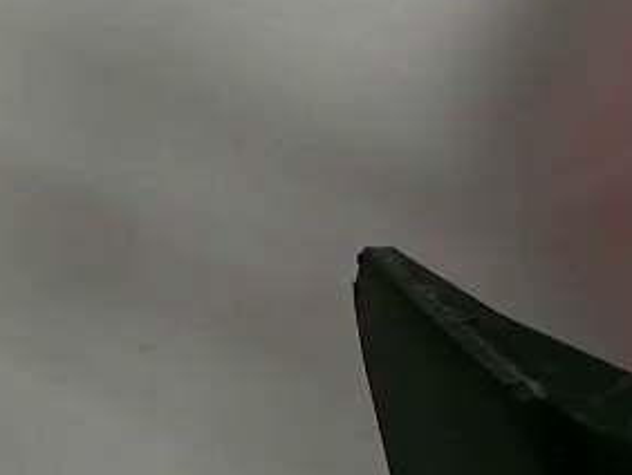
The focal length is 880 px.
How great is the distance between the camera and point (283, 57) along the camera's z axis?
0.293 meters

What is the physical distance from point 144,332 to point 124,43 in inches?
4.38

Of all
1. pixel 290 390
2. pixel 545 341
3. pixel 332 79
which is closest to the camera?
pixel 545 341

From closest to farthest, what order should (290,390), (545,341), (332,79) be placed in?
(545,341) → (332,79) → (290,390)

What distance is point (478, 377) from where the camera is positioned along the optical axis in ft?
0.333

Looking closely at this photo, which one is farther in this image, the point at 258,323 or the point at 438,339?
the point at 258,323

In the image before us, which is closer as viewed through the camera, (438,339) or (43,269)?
(438,339)

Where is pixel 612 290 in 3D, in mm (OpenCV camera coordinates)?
(97, 17, 320)

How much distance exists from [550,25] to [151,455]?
8.57 inches

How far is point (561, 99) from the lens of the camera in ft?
0.971

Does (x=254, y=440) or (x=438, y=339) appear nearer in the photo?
(x=438, y=339)

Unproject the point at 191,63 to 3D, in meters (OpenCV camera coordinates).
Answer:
(-0.042, -0.059, 0.294)

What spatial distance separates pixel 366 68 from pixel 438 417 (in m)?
0.194

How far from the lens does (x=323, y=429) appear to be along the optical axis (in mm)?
347

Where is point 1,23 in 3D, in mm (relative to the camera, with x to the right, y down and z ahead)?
(-109, -75, 291)

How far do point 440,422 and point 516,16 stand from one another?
19.9 centimetres

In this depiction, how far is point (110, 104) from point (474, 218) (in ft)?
0.426

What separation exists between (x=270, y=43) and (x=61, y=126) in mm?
80

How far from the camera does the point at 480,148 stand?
0.993 feet

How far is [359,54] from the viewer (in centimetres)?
29.2

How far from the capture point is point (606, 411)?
8.6 centimetres

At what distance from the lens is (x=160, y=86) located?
0.298 metres

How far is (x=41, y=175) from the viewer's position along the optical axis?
0.312m
